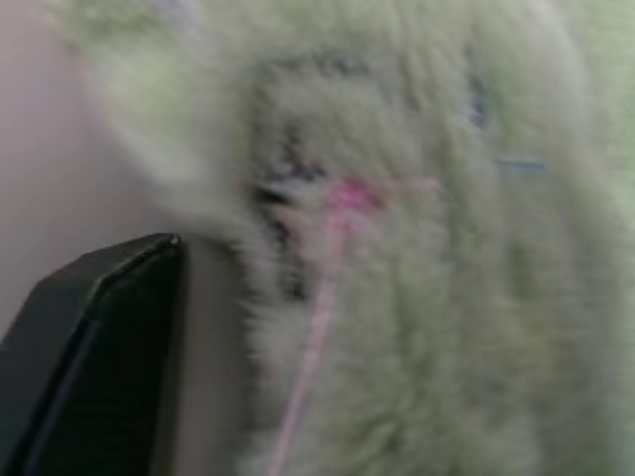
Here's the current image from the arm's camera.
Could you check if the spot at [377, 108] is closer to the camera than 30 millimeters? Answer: no
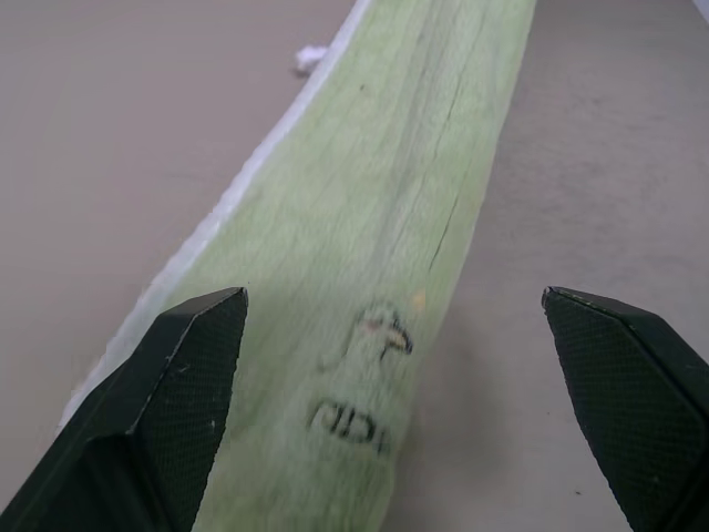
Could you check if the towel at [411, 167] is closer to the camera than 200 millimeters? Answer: yes
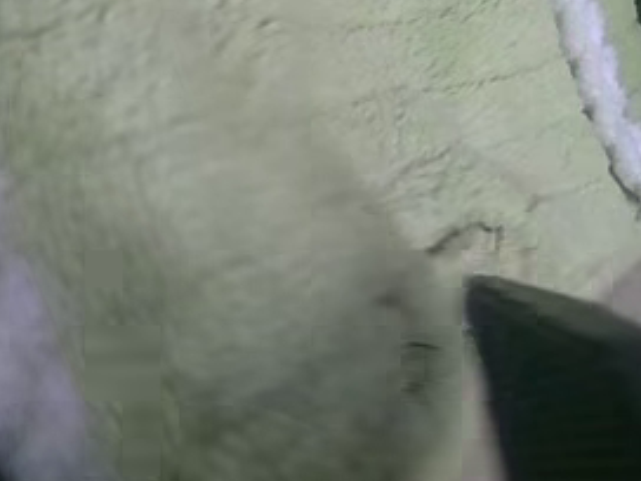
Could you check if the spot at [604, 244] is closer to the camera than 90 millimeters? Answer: no
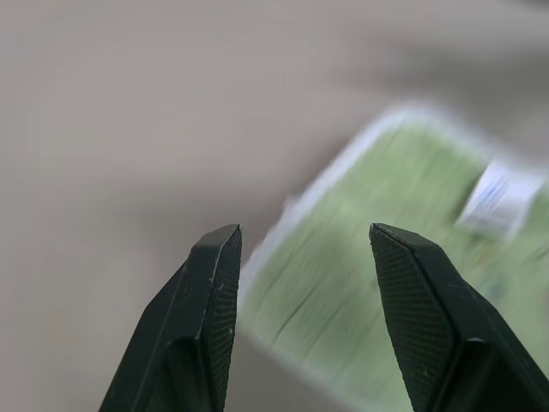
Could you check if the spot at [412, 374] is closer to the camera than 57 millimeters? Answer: no
